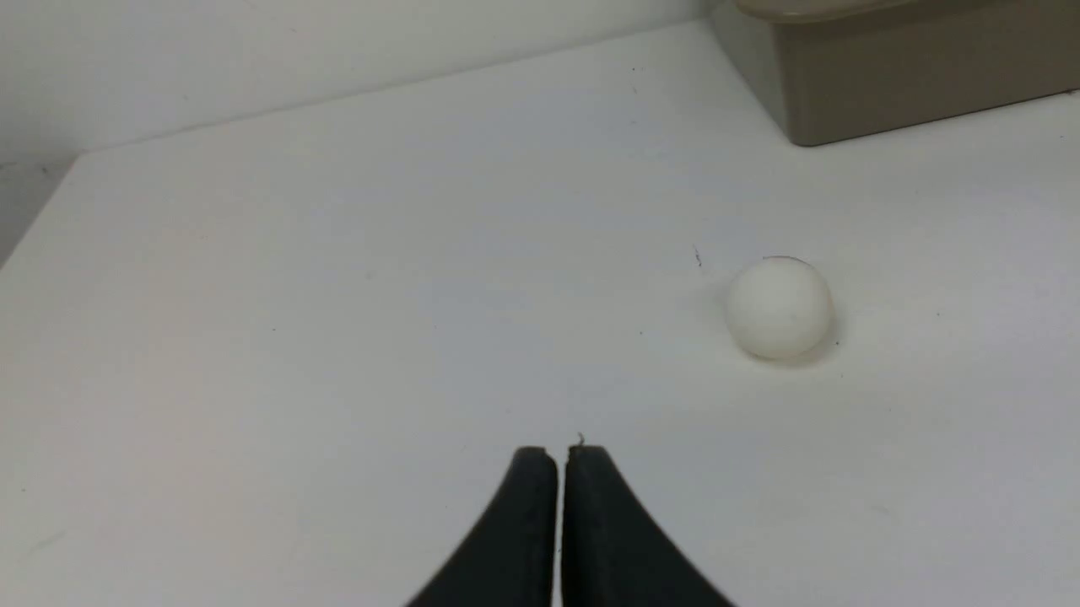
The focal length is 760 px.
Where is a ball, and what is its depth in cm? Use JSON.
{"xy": [778, 308], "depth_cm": 28.9}
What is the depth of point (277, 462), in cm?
30.4
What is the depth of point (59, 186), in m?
0.52
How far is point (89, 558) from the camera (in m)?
0.28
